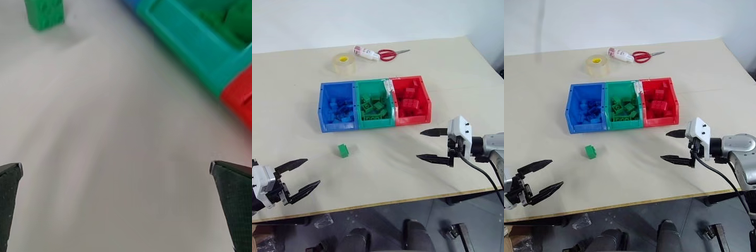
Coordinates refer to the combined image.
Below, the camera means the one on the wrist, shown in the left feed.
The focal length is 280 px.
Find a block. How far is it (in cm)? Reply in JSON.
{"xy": [44, 7], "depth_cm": 25.5}
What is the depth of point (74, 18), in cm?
28.6
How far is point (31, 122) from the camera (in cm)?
20.9
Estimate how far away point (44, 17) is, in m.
0.263
